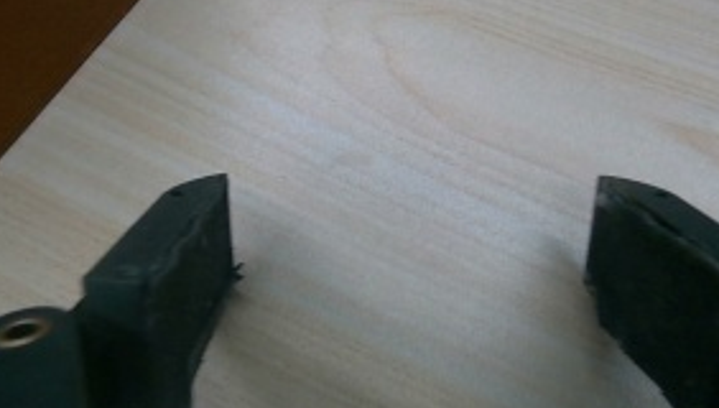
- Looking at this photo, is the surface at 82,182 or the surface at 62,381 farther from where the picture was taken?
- The surface at 82,182 sits farther back.
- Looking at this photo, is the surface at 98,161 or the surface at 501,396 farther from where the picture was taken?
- The surface at 98,161 sits farther back.
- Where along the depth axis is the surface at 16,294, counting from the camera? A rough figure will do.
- I'd estimate 11 centimeters.
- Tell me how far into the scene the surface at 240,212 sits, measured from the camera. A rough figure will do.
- That's 11 centimeters.
